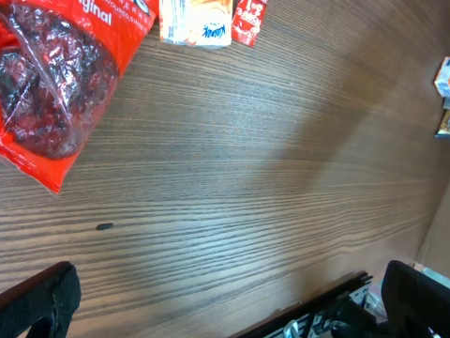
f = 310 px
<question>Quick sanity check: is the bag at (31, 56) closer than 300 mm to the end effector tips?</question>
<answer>yep</answer>
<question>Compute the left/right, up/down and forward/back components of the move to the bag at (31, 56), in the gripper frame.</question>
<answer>left: 92 mm, up: 58 mm, forward: 78 mm</answer>
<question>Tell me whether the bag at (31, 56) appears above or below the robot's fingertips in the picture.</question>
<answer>above</answer>
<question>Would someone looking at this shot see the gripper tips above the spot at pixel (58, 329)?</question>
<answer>yep</answer>
